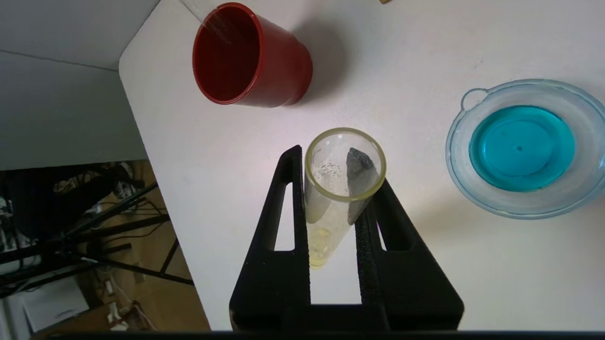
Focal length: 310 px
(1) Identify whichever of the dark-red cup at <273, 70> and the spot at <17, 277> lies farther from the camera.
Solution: spot at <17, 277>
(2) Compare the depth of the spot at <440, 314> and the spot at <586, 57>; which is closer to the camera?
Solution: spot at <440, 314>
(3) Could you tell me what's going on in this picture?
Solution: A black gripper is holding a clear tapered container above a white table that has a red cup on one side and a clear and blue-green round item on the other.
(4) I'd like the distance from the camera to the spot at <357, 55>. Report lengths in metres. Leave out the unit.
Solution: 0.289
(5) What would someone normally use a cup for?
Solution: A cup is normally used for holding drinks.
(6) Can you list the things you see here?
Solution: I see a red cup, a clear tapered container held in a black gripper, a clear round dish or lid with a blue-green round piece in it, a white table, and some clutter on the floor.
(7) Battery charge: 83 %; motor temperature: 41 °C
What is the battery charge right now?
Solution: The battery charge is 83 %.
